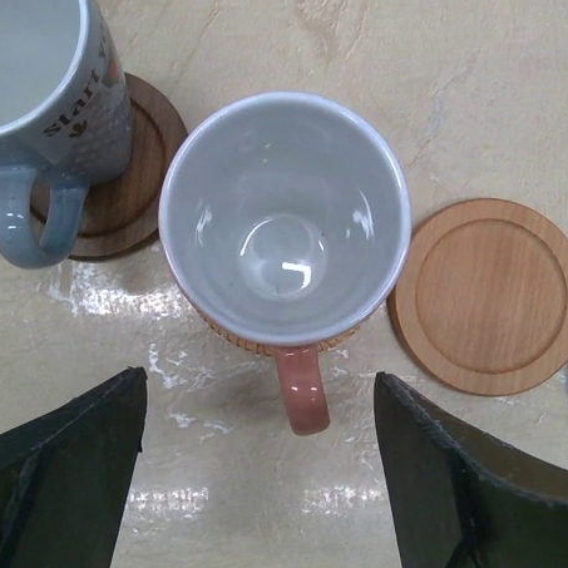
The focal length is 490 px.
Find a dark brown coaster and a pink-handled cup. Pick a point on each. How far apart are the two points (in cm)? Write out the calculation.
Dark brown coaster: pixel (120, 211), depth ≈ 21.9 cm
Pink-handled cup: pixel (285, 211), depth ≈ 21.1 cm
Difference across the image ≈ 7.4 cm
Depth difference = 21.9 - 21.1 = 0.8 cm
Straight-line distance = √(difference across the image² + depth difference²) = √(7.4² + 0.8²) = 7.4 cm
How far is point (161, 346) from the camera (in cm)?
22.2
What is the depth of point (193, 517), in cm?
21.8
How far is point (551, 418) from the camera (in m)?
0.222
